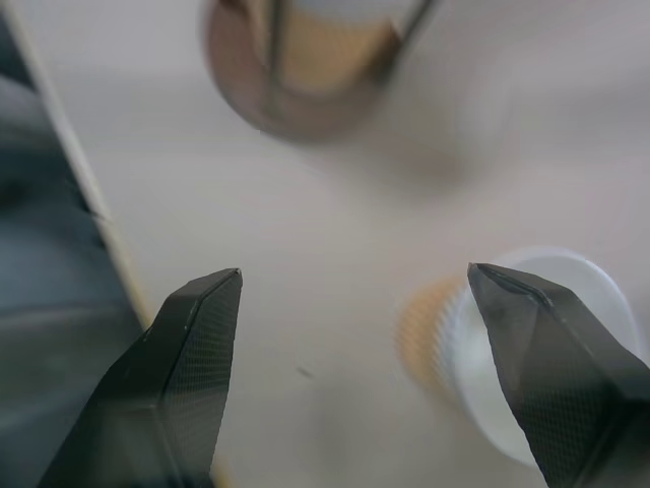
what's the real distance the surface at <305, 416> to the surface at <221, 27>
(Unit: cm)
approx. 20.4cm
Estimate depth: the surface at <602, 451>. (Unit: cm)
approx. 6.0cm
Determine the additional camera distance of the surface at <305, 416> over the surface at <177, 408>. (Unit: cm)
approx. 13.9cm
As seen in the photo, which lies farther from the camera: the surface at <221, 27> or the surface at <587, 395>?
the surface at <221, 27>
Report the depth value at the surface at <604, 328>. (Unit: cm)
approx. 6.7cm
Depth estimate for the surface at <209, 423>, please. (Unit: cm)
approx. 7.4cm
